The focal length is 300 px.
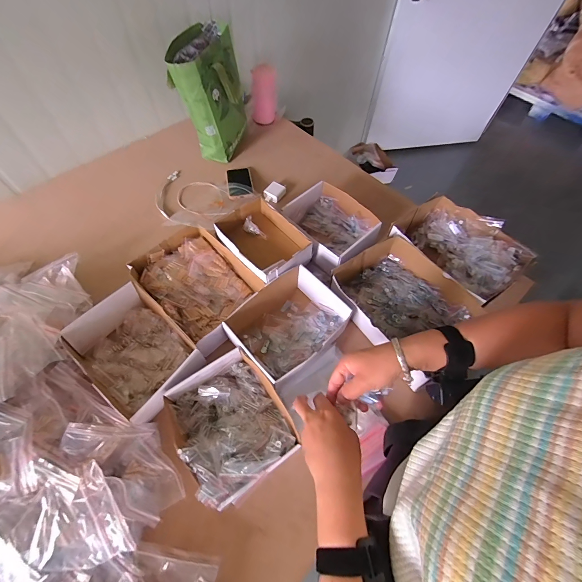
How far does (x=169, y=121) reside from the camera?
102.1 cm

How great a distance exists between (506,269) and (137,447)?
85.8cm

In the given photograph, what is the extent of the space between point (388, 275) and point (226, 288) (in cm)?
40.7

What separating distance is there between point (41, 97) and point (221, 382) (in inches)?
34.57

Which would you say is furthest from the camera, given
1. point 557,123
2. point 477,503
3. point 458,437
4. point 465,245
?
point 557,123

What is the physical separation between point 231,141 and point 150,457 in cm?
88.9

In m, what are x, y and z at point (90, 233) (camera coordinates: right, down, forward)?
(-0.552, -0.159, 0.826)

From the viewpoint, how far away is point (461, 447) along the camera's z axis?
26.0cm

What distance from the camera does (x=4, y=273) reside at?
735mm

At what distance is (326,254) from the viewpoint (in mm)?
732

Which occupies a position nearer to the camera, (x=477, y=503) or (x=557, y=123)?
(x=477, y=503)

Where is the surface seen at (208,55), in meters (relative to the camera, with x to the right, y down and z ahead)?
(-0.216, -0.615, 0.782)

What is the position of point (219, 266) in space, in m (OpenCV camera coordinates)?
(-0.182, -0.061, 0.759)

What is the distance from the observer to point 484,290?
0.702m

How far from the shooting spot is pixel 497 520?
0.649 feet

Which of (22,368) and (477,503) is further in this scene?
(22,368)

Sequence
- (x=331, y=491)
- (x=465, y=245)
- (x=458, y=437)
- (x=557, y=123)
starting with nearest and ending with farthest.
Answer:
(x=458, y=437) → (x=331, y=491) → (x=465, y=245) → (x=557, y=123)

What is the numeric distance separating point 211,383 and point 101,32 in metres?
0.946

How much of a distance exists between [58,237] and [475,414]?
3.237 ft

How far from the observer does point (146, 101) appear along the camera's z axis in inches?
37.39

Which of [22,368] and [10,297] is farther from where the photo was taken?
[10,297]

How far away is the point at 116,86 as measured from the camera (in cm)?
87.7

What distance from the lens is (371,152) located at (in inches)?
74.89
